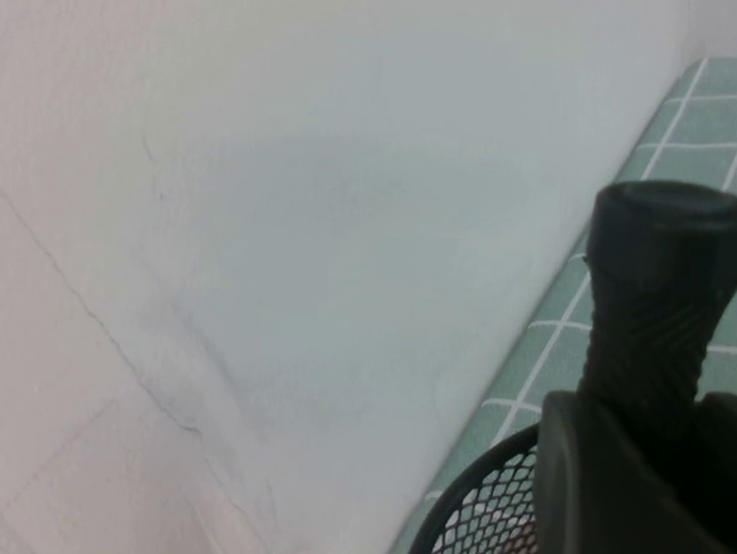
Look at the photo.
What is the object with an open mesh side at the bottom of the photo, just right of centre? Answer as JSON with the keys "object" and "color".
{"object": "mesh basket", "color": "black"}
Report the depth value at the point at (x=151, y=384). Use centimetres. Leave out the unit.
19.6
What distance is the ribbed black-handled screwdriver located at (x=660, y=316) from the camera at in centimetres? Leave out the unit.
10.3
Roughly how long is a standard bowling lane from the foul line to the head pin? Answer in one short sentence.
It is about 18 metres, or 60 feet, long.
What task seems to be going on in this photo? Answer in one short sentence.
The gripper seems to be moving an item into or out of a container.
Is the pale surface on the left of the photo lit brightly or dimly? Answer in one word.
Brightly
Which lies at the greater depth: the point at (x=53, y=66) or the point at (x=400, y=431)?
point at (x=400, y=431)
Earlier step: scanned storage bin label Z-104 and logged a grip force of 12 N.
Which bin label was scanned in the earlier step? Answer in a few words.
Bin label Z-104
